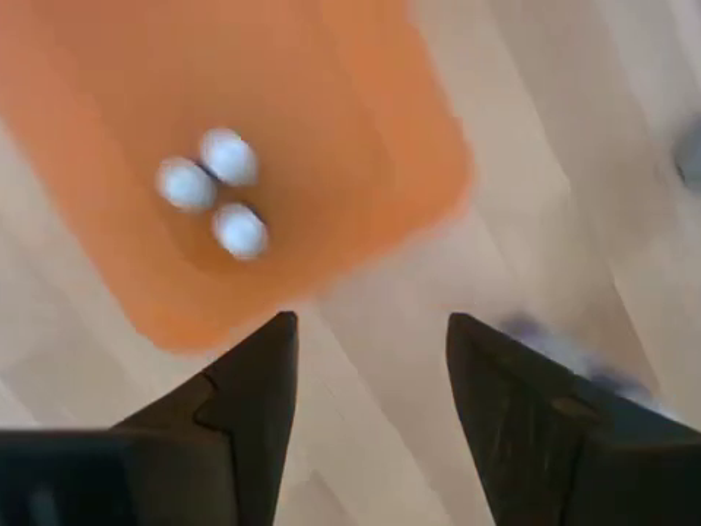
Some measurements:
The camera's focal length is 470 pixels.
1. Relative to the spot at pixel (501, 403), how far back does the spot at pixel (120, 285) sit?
133 mm
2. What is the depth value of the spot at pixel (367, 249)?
229 mm
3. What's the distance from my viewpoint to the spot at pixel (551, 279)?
248 mm
